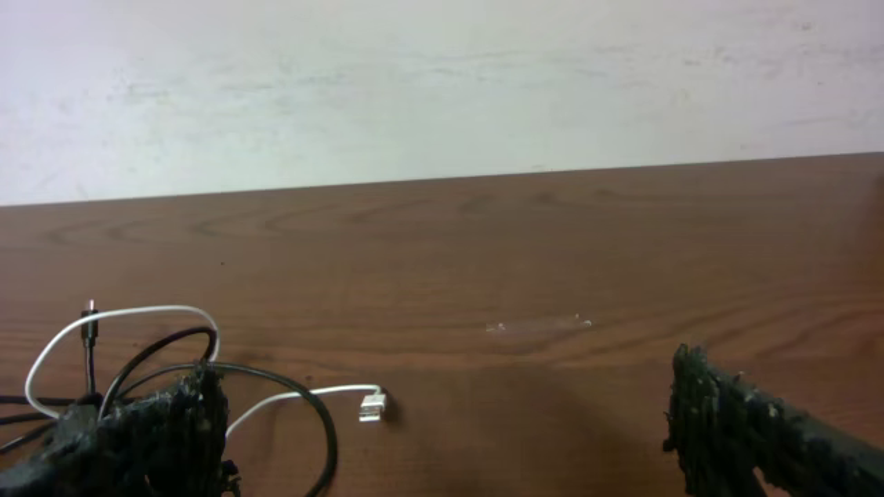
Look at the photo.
Q: how far r the fingers from the small plug at (373, 406)
Use m. A rough figure will do. Format: JSON
A: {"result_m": 0.22}
